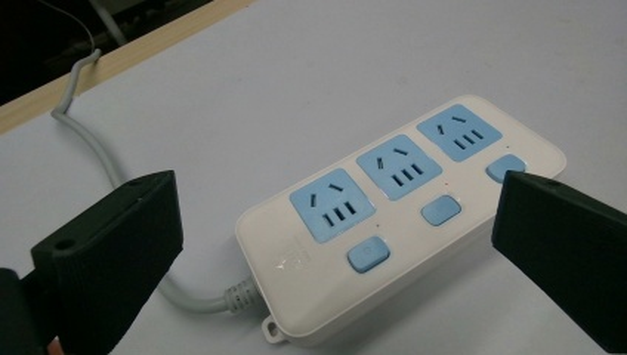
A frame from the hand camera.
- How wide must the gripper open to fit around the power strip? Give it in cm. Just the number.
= 7.1
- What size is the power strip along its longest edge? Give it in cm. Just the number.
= 16.4
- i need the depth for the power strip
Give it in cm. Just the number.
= 15.6
